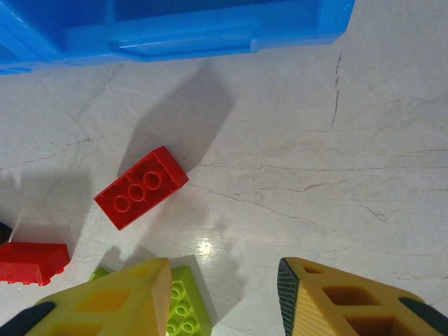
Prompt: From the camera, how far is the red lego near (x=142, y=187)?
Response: 19.5 cm

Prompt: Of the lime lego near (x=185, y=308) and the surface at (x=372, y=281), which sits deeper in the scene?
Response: the lime lego near (x=185, y=308)

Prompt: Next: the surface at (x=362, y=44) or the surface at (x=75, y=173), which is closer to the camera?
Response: the surface at (x=362, y=44)

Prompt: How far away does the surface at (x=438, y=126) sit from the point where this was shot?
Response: 16.8 cm

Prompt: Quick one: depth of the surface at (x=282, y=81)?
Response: 17.9 cm

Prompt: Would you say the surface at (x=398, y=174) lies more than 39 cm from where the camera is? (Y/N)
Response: N

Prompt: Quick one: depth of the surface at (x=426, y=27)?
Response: 15.7 cm

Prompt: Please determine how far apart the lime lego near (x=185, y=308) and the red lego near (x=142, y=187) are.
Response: 10.4 cm

